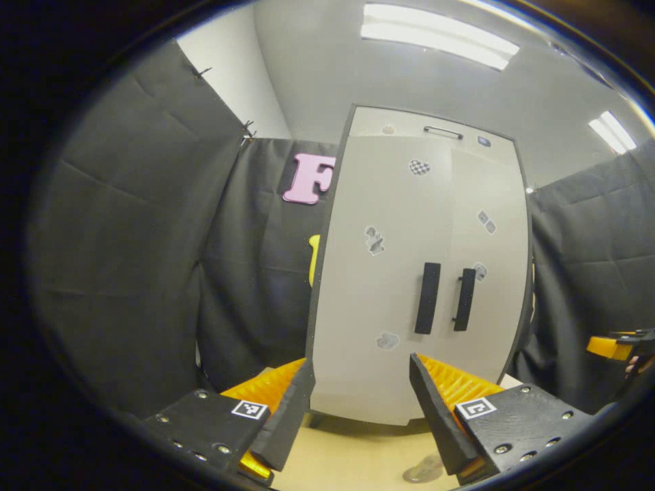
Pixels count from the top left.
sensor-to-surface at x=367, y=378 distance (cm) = 42.0
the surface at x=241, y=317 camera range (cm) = 89.9
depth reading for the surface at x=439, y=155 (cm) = 46.1
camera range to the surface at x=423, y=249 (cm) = 43.6
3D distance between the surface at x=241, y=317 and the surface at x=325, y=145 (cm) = 111.5
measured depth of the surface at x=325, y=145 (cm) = 114.5
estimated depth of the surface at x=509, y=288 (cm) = 39.1
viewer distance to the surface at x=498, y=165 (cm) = 43.4
